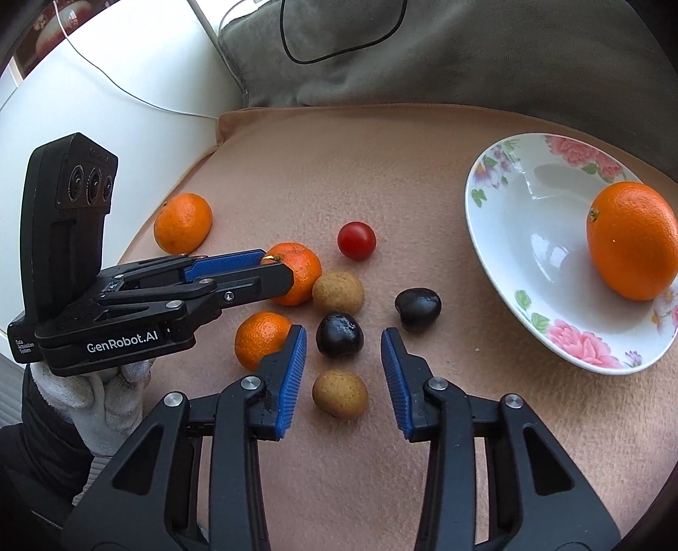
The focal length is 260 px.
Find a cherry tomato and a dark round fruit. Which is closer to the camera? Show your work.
Cherry tomato: at (356, 240), depth: about 16.0 cm
Dark round fruit: at (340, 337), depth: about 12.7 cm
Comparison: 12.7 < 16.0
Closer: dark round fruit
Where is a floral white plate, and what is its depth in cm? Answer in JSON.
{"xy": [533, 188], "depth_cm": 14.1}
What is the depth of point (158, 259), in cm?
15.7
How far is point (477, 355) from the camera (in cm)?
11.4
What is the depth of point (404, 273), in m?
0.155
